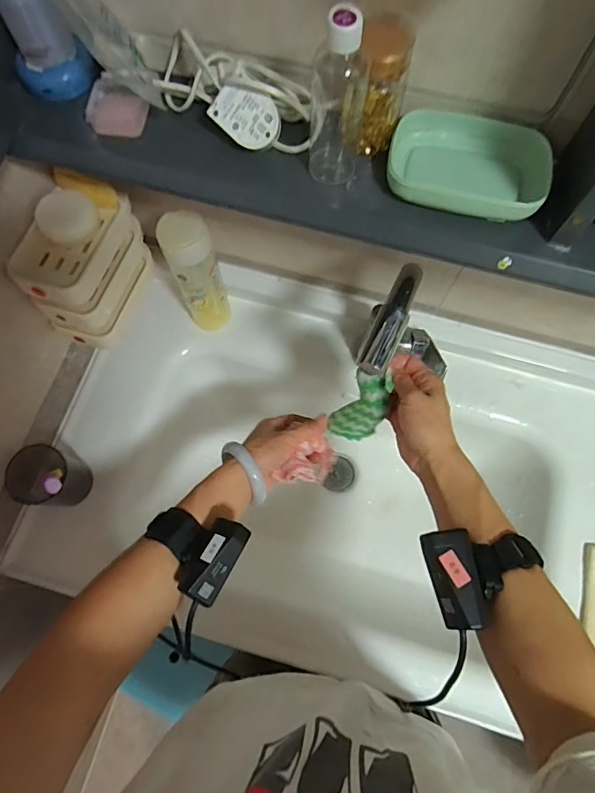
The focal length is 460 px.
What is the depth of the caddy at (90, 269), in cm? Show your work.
Opposite edges: (127, 198), (51, 326)
True size ≈ 17.7 cm
Size in the image = √((127 − 51)² + (326 − 198)²) = 149 px
Distance from the camera = focal length × true size ÷ size in the image = 460 × 17.7 ÷ 149 = 54.6 cm
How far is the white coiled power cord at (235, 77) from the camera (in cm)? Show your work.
Opposite edges: (164, 72), (312, 140)
True size ≈ 13.5 cm
Size in the image = √((312 − 164)² + (140 − 72)²) = 163 px
Distance from the camera = focal length × true size ÷ size in the image = 460 × 13.5 ÷ 163 = 38.1 cm
